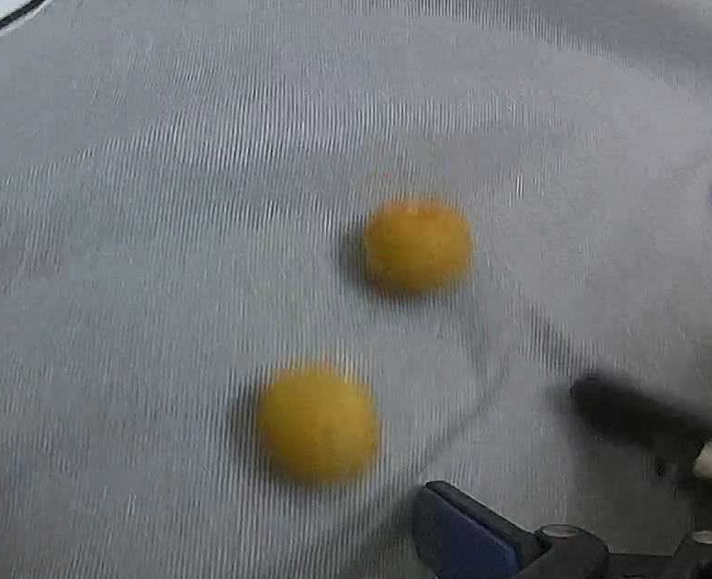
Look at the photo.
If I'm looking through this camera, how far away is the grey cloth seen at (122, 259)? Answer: 15.4 cm
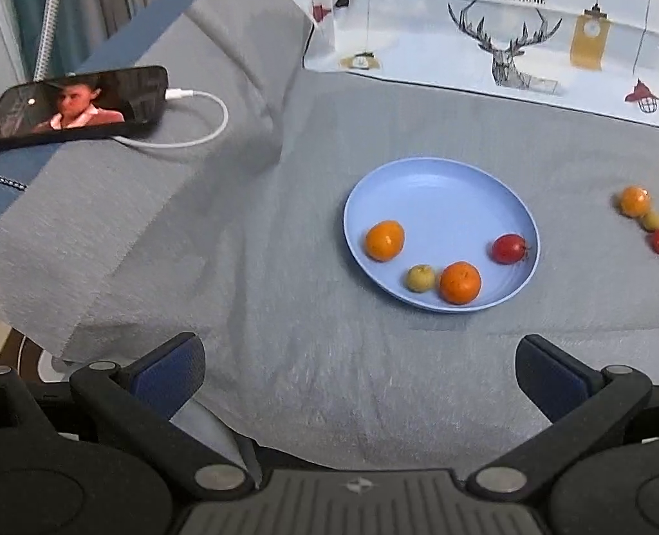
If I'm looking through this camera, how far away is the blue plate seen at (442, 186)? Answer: 48.7 cm
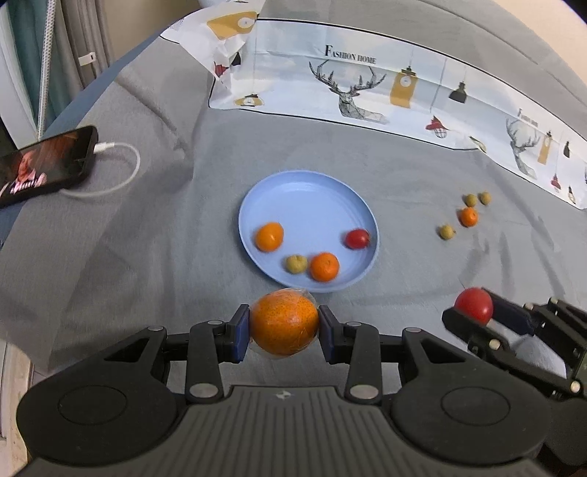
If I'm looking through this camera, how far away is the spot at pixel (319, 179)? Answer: 39.9 cm
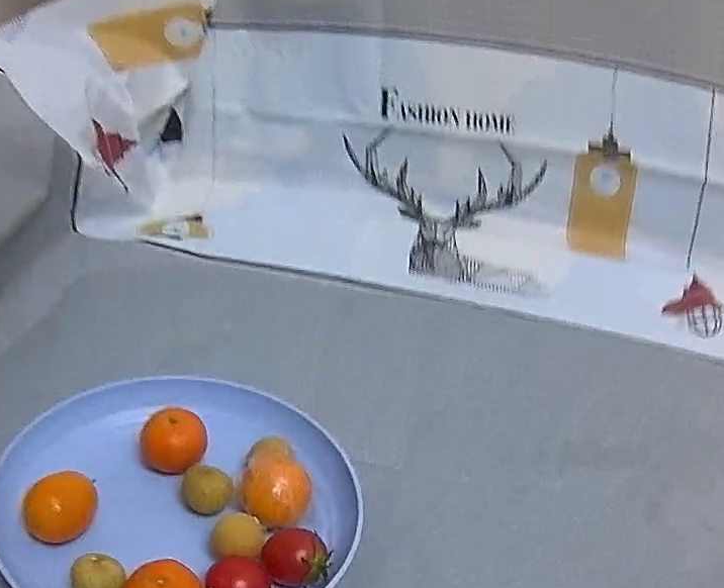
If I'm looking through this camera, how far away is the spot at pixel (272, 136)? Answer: 70.1 cm
